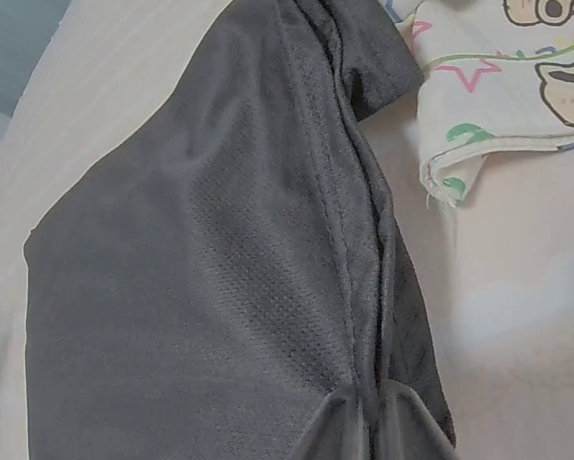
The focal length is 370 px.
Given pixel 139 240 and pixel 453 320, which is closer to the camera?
pixel 453 320

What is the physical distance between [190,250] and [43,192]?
36.5 cm

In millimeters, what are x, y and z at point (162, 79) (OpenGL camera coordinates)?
(-106, 121, -294)

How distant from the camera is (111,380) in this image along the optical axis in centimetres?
18.2

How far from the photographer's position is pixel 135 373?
17.1 cm

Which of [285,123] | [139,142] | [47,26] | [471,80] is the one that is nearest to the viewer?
[471,80]

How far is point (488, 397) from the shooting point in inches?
3.61

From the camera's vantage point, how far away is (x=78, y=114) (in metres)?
0.425

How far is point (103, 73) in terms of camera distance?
420 mm

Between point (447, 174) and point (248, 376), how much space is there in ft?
0.312

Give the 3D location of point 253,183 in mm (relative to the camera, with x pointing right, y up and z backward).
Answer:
(-13, 18, -147)

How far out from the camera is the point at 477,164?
0.104 metres

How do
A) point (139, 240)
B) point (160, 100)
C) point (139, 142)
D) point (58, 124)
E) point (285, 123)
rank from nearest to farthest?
point (285, 123) < point (139, 240) < point (139, 142) < point (160, 100) < point (58, 124)

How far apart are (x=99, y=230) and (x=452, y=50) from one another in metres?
0.213

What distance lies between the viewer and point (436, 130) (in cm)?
10.1

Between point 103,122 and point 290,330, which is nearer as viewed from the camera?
point 290,330

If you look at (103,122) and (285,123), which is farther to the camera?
(103,122)

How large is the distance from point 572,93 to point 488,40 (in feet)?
0.136

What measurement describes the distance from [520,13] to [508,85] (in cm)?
5.0

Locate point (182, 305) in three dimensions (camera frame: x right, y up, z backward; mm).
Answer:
(-45, -32, -160)

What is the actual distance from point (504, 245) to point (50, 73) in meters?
0.915

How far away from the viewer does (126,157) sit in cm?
23.0

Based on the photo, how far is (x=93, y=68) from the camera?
1.525 feet
